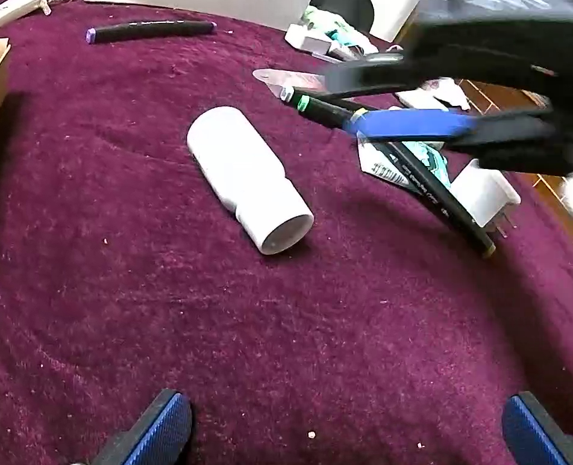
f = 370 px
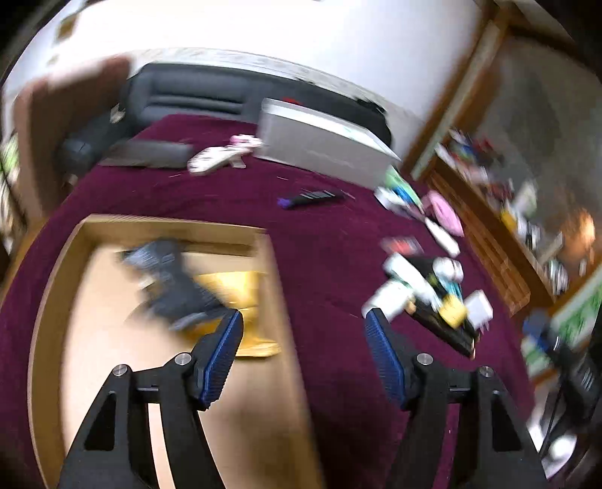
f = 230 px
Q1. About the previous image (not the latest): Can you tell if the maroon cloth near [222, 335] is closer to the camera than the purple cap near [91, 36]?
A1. Yes

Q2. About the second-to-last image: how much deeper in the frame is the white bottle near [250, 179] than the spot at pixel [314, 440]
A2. Looks like 5.0 cm.

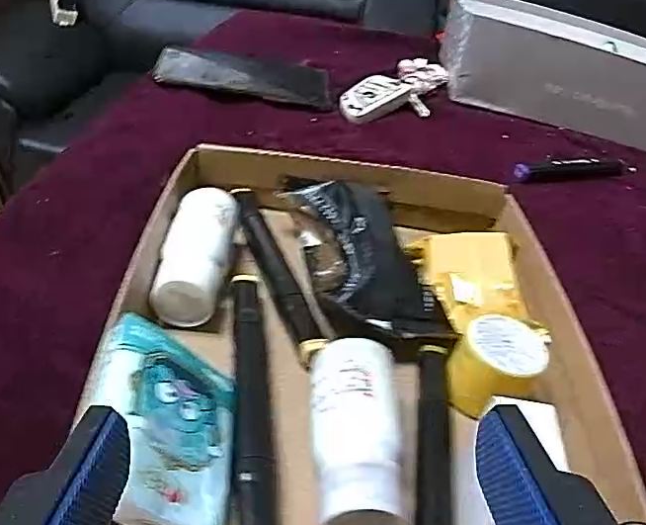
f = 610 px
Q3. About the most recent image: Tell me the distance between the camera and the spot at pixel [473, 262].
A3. It's roughly 30.9 cm from the lens.

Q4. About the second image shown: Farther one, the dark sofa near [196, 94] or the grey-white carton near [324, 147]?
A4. Looks like the dark sofa.

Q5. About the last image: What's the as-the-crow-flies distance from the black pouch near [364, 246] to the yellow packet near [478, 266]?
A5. It's about 6.6 cm.

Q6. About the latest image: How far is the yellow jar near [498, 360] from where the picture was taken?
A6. 24.1 cm from the camera.

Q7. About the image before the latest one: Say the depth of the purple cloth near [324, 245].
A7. Close to 30.7 cm.

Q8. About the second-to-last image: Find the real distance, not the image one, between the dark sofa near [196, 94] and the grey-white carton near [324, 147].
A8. They're about 111.8 cm apart.

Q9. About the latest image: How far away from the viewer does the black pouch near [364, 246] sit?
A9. Its depth is about 28.4 cm.

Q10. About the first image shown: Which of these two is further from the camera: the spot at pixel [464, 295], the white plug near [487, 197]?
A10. the white plug near [487, 197]

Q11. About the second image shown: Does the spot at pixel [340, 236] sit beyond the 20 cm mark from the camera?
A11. Yes

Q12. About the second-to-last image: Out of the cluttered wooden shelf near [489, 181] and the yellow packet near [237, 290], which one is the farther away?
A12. It's the cluttered wooden shelf.

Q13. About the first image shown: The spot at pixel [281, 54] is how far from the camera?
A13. 37.9 cm or so.

